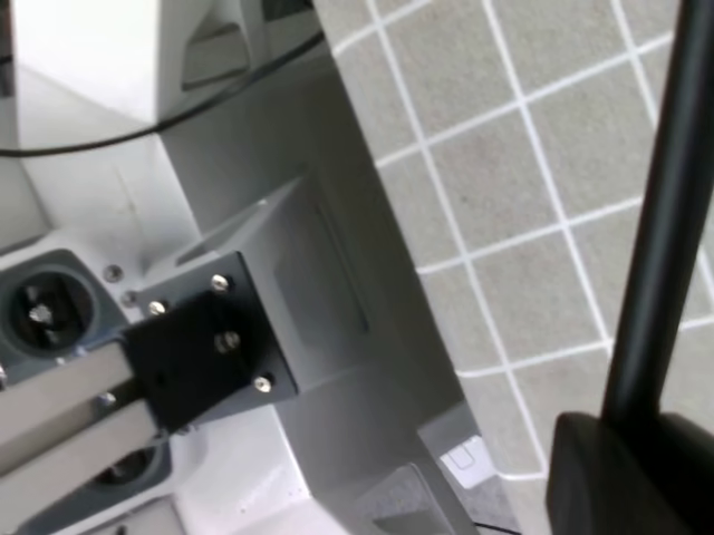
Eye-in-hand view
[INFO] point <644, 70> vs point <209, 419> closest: point <644, 70>
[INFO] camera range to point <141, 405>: 0.267 meters
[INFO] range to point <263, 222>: 0.369 meters
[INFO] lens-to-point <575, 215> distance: 0.252 meters
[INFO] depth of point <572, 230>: 0.253 meters
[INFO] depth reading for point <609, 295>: 0.254 meters
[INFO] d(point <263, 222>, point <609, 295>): 0.187 meters
